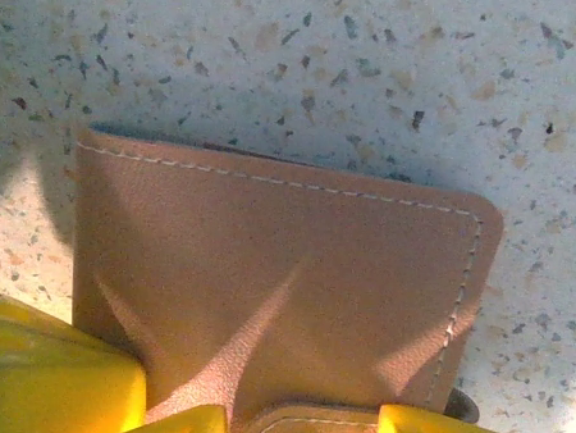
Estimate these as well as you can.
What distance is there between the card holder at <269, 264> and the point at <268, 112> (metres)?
Best guess: 0.029 metres.

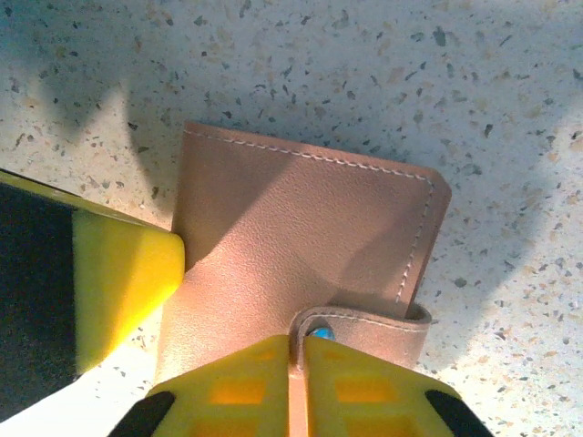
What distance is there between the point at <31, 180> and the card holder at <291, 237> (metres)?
Best guess: 0.071 metres.

